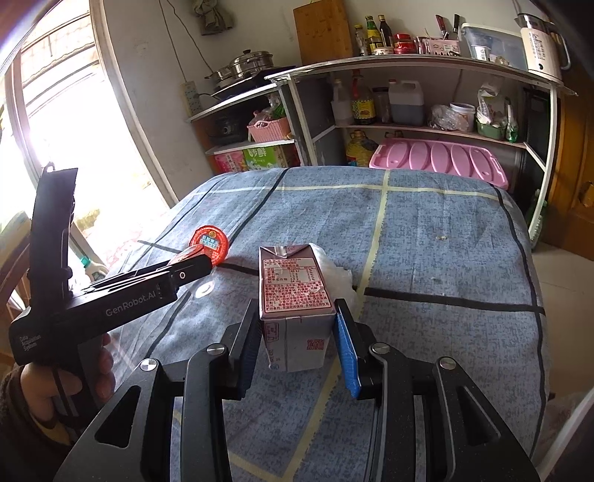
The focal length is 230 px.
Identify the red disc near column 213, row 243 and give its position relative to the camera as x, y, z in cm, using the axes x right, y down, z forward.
(-9.3, -0.7, 24.8)
